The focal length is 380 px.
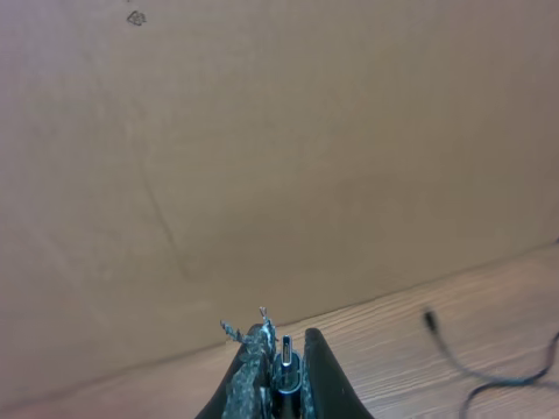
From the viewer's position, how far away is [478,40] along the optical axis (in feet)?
1.349

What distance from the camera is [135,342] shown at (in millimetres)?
605

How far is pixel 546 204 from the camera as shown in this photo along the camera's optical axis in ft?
2.053

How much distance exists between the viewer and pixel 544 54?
44.0cm

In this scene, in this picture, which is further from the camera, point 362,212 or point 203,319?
point 203,319

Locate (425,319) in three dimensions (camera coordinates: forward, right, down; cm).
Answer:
(62.9, 24.8, 18.6)

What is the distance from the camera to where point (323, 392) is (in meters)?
0.062

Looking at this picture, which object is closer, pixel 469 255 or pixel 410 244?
pixel 410 244

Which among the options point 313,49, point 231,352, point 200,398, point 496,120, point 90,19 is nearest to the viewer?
point 90,19

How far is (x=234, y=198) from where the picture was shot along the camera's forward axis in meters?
0.477

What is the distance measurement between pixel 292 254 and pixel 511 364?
371 mm

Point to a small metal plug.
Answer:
[285, 354]

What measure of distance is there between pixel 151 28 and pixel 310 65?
15.5cm

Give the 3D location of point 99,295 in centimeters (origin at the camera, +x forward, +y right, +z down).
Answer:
(52.8, -24.5, 11.7)

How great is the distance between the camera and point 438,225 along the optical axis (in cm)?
59.6

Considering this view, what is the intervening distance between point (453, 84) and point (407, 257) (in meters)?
0.299

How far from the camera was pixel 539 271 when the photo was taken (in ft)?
2.155

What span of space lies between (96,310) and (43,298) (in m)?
0.067

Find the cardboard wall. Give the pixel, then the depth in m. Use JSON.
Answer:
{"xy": [276, 151], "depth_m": 0.448}
